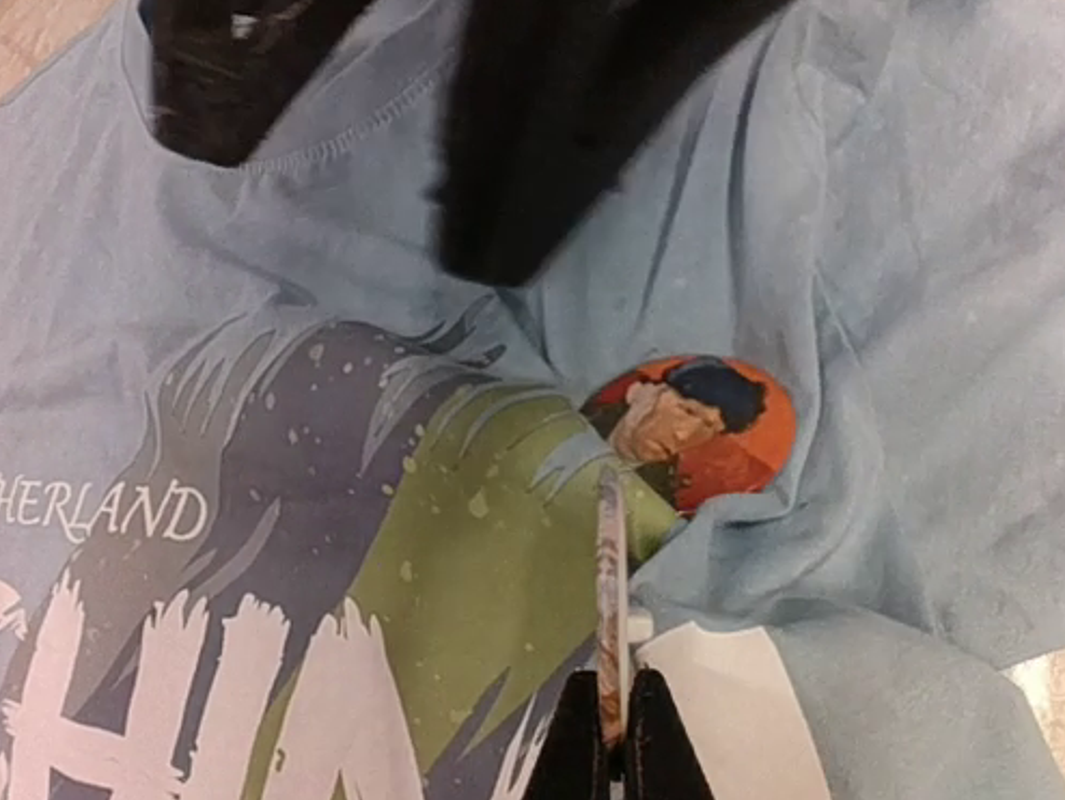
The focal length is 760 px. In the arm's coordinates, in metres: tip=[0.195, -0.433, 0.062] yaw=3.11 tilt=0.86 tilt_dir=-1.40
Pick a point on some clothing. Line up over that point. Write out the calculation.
Clothing: at (253, 473)
Spot straight below the gripper: (671, 670)
Error right in the image: about -0.101 m
Error up in the image: about 0.044 m
Image right, in the arm's axes = (cos(yaw), sin(yaw)) = (cos(3.11), sin(3.11)) = (-1.000, 0.032)
Image up, in the arm's axes = (-sin(yaw), cos(yaw)) = (-0.032, -1.000)
Move = error right * image right + error up * image up = -0.101 * (-1.000, 0.032) + 0.044 * (-0.032, -1.000) = (0.100, -0.047) m
Target = tip + move = (0.195, -0.433) + (0.100, -0.047) = (0.295, -0.480) m
Distance to move = sqrt(0.100^2 + (-0.047)^2) = 0.110 m
Lined up before moving (within 0.02 m)? 0.110 >= 0.02, so no
